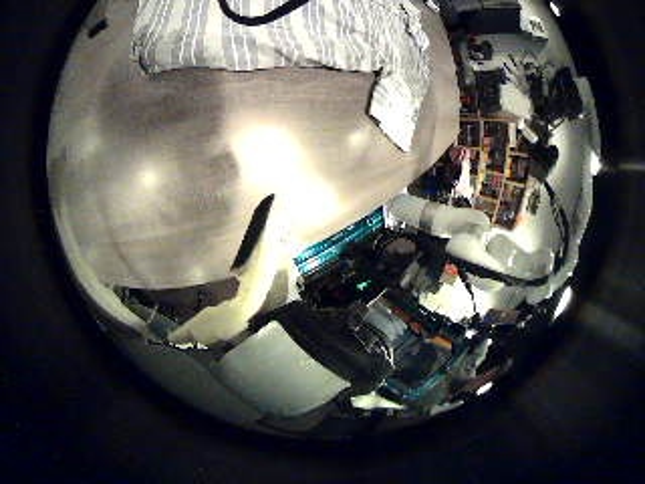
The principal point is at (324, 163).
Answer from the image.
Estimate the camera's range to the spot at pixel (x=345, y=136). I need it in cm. Its depth is about 25.1 centimetres.
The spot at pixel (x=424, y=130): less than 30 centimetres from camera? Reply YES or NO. NO
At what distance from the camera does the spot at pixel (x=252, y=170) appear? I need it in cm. It's about 18.4 centimetres away.
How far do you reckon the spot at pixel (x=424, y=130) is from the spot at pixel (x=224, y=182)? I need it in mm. Estimated: 491 millimetres.
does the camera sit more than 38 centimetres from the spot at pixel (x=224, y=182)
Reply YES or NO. NO
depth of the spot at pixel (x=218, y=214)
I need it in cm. Estimated at 16.6 centimetres.
